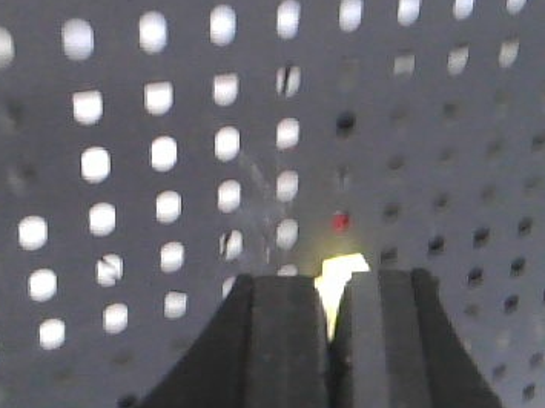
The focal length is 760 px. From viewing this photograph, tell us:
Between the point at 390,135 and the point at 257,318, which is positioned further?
the point at 390,135

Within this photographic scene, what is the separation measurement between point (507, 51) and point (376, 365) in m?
0.133

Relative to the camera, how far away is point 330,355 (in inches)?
3.79

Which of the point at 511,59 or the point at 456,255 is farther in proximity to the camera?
the point at 456,255

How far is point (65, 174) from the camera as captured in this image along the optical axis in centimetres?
17.9

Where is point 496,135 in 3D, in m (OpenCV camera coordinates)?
(0.064, -0.019, 0.210)

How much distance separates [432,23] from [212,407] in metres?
0.132

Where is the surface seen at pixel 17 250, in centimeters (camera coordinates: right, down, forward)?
(-6.0, 1.1, 18.6)

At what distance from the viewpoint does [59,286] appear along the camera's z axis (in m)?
0.195

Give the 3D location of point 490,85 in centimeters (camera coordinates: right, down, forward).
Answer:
(5.9, -3.2, 20.0)

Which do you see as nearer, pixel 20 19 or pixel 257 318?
pixel 257 318

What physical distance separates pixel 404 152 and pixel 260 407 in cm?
13.2

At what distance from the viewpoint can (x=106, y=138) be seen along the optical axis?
0.582ft

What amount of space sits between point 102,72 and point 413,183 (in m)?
0.090

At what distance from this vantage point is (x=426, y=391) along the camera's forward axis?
0.084 m

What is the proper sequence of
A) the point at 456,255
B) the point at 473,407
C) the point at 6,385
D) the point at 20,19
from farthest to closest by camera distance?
the point at 456,255
the point at 6,385
the point at 20,19
the point at 473,407

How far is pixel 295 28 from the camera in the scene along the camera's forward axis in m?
0.176

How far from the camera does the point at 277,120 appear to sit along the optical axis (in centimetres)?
18.7

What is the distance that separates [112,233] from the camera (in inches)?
7.53

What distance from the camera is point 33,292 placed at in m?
0.193

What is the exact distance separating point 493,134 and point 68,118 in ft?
0.374

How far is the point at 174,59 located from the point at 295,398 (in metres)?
0.106

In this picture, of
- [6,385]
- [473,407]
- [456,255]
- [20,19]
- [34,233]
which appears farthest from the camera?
[456,255]
